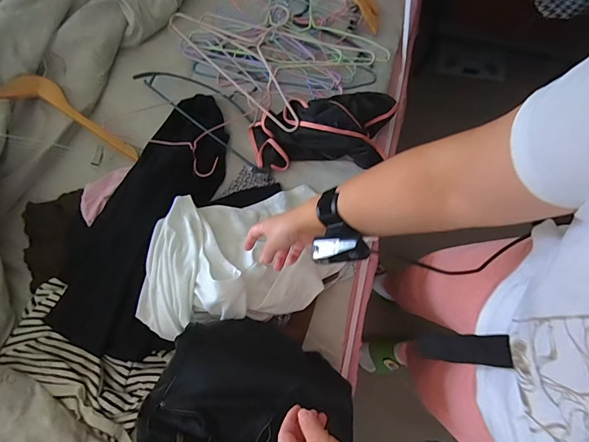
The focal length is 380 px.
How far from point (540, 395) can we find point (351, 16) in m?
0.887

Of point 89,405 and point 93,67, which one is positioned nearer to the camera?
point 89,405

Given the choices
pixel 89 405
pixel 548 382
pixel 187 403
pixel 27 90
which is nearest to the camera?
pixel 548 382

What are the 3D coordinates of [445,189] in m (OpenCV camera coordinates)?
(0.144, -0.030, 0.359)

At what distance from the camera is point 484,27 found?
121.2 cm

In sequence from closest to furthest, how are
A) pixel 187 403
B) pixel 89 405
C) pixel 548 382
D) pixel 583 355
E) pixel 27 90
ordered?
pixel 583 355 < pixel 548 382 < pixel 187 403 < pixel 89 405 < pixel 27 90

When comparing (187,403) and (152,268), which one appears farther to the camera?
(152,268)

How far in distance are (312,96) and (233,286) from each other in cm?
48.4

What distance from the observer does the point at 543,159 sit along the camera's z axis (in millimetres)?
246

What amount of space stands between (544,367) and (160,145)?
78.4 cm

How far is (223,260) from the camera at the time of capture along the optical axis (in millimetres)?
680

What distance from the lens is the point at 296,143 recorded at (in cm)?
82.9

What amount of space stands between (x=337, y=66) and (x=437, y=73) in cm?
83.5

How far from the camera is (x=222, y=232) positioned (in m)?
0.732

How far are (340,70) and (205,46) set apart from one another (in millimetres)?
331

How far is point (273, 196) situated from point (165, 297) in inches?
11.45

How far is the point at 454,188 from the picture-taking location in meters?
0.352

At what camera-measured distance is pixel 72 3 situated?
0.901m

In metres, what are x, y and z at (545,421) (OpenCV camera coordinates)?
(0.198, 0.158, 0.297)

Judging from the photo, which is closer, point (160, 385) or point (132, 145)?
point (160, 385)

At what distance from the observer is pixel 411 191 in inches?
15.20

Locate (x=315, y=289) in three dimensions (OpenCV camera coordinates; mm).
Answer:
(39, 129, 715)

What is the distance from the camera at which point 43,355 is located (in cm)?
70.3
